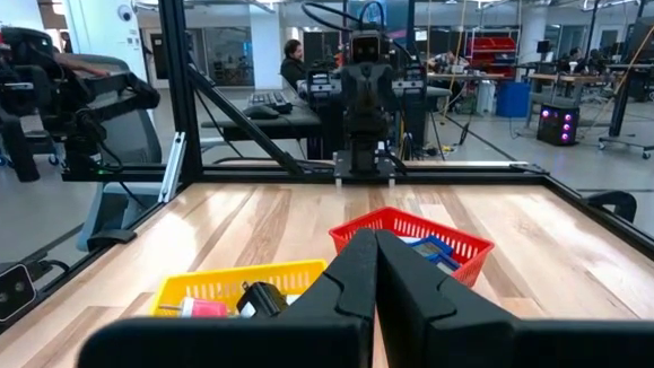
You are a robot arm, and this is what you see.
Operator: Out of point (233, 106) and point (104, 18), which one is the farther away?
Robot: Point (104, 18).
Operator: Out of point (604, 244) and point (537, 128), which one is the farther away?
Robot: Point (537, 128).
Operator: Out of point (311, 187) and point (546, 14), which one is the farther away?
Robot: Point (546, 14).
